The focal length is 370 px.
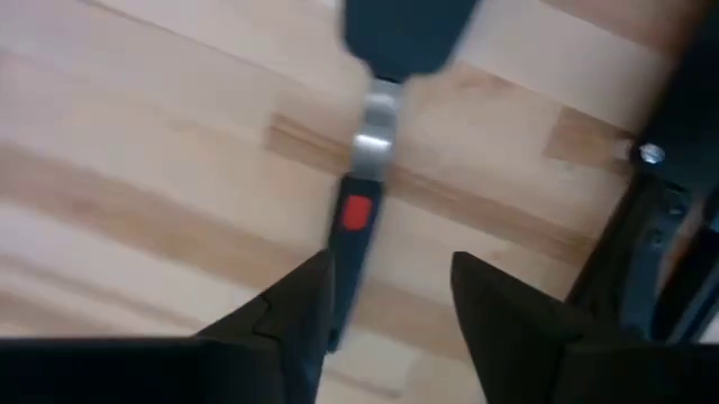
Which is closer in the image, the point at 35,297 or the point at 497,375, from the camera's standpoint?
the point at 497,375

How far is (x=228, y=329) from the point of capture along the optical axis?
61mm

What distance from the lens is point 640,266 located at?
8.15 inches

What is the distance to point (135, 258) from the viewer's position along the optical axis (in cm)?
23.6

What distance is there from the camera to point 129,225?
231mm

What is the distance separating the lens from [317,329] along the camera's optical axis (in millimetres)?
82

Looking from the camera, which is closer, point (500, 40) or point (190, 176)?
point (500, 40)

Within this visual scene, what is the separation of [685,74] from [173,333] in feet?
1.118

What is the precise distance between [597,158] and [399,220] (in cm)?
12.3

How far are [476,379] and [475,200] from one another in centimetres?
12.8

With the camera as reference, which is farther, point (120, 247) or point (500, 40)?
point (120, 247)

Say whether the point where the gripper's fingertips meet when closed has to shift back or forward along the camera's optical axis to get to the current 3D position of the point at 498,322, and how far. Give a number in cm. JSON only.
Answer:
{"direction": "back", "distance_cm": 3.2}

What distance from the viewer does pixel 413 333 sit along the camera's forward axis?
24.5 centimetres

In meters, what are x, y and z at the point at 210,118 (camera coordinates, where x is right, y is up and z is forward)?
(-0.088, 0.051, 0.215)

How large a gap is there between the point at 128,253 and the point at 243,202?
85 millimetres

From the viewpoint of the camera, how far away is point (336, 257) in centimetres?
21.2

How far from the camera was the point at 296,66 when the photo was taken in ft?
0.681

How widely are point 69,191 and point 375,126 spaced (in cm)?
19.6

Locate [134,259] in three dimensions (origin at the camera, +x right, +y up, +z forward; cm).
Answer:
(-14.7, -3.6, 23.7)

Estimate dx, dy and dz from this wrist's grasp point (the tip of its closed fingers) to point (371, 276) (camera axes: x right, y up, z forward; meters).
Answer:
(-0.004, -0.028, 0.127)

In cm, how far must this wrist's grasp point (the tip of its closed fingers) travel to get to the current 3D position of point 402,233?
12.1

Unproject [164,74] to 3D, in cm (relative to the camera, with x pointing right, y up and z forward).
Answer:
(-11.3, 7.6, 21.0)

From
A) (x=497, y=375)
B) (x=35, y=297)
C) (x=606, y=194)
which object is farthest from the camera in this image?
(x=35, y=297)

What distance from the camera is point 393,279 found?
0.776 feet

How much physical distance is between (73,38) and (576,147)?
298 mm

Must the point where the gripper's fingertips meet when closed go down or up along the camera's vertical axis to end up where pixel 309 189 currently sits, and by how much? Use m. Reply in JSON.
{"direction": "up", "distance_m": 0.028}

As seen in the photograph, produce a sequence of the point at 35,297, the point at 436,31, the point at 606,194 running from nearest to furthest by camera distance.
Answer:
1. the point at 436,31
2. the point at 606,194
3. the point at 35,297
